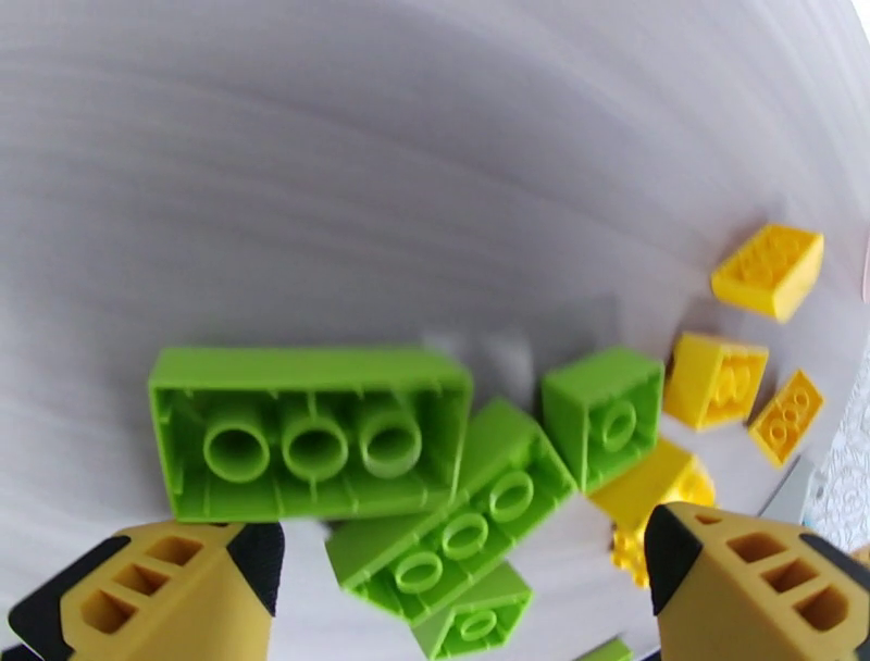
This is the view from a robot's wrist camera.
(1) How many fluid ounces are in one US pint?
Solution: 16 US fluid ounces
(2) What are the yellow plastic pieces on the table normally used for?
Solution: They are normally clipped together with other bricks to build toy models.
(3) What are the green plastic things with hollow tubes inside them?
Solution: They are toy building bricks, showing their undersides.
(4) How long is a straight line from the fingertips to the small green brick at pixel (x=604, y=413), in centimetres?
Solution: 5.7 centimeters
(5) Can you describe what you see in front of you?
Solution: I see green and yellow toy building bricks scattered on a pale greyish surface, many of them showing their hollow undersides. The two orange-yellow fingers of a gripper with black tips reach in from the bottom of the view.
